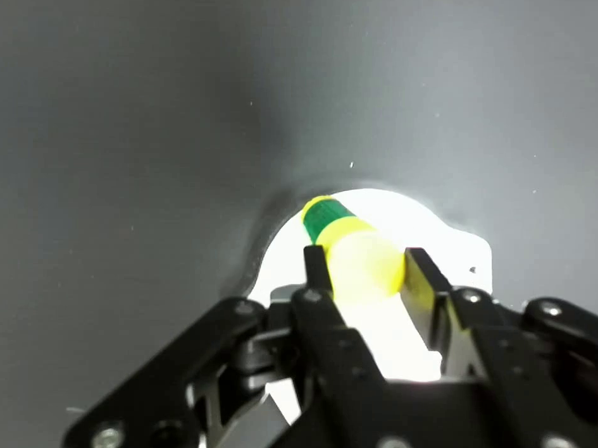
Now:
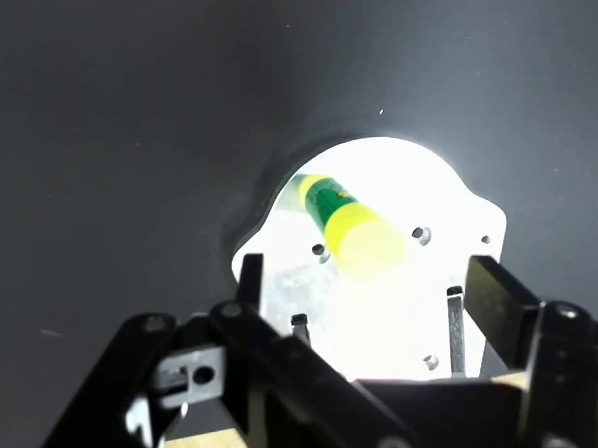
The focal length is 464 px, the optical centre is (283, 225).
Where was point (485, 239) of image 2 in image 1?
[472, 269]
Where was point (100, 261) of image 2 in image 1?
[113, 339]
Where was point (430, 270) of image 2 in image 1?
hidden
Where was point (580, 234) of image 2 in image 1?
[572, 249]
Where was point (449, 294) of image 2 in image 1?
hidden
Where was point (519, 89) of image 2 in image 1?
[481, 122]
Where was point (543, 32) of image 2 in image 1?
[493, 67]
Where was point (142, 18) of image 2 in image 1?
[119, 117]
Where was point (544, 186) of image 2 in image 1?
[525, 209]
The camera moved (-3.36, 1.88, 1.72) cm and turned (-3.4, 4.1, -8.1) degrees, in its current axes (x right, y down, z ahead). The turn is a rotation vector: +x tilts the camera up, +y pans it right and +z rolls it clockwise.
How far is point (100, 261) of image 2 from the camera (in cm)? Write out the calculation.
In image 1: (113, 339)
Lens distortion: small
Corrected for the turn = (113, 339) rotated by (3.4, -4.1, 8.1) degrees = (64, 285)
Shift in x = 64 - 100 = -36 px
Pixels from centre = 64 - 283 = -219 px
Depth = (focal length * move right - pixels from centre * move ahead) / shift = (464 * (-3.36) - (-219) * 1.72) / (-36) = (-1559.04 - (-376.68)) / (-36) = -1182.36 / (-36) = 32.8 cm
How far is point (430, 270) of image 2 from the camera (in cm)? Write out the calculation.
In image 1: hidden, so can't triangulate
Depth by eye: about 33.5 cm
